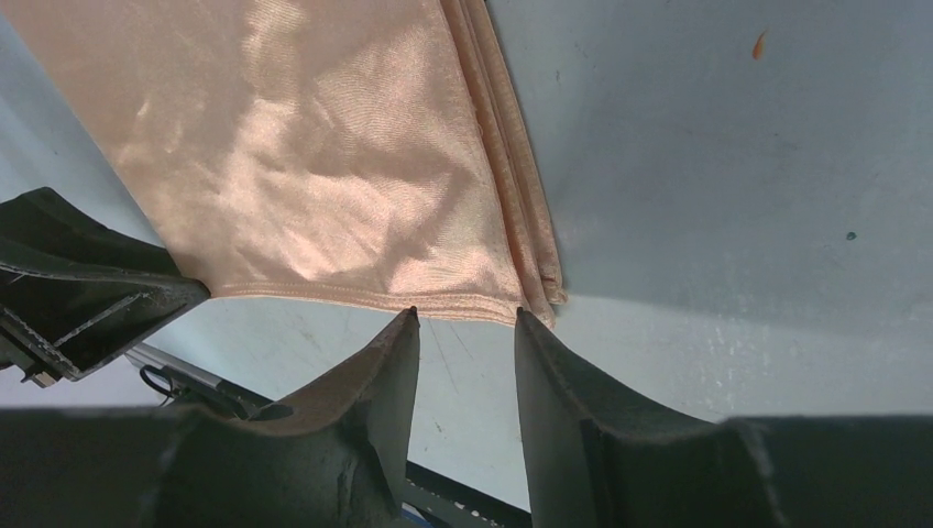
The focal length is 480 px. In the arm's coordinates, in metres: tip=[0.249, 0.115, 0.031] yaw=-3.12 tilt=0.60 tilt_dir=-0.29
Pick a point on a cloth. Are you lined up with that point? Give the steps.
Cloth: pixel (306, 129)
Where the gripper would land if lowered straight down: (494, 285)
Gap right in the picture: about -0.080 m
Gap up in the picture: about 0.036 m
Picture right, in the arm's axes = (cos(yaw), sin(yaw)) = (cos(-3.12), sin(-3.12)) = (-1.000, -0.022)
Picture up, in the arm's axes = (-sin(yaw), cos(yaw)) = (0.022, -1.000)
Move = gap right * picture right + gap up * picture up = -0.080 * (-1.000, -0.022) + 0.036 * (0.022, -1.000) = (0.081, -0.034) m
Target = tip + move = (0.249, 0.115) + (0.081, -0.034) = (0.330, 0.081) m
Distance to move = sqrt(0.081^2 + (-0.034)^2) = 0.088 m
Lined up (within 0.02 m)? 0.088 >= 0.02, so no
